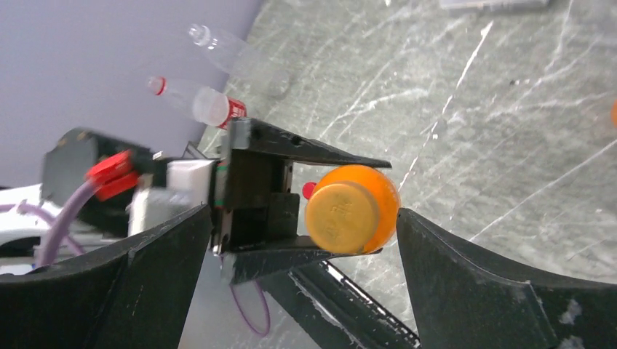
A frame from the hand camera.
TCP lateral offset to the orange bottle at column 354, row 201 = right by 1 in
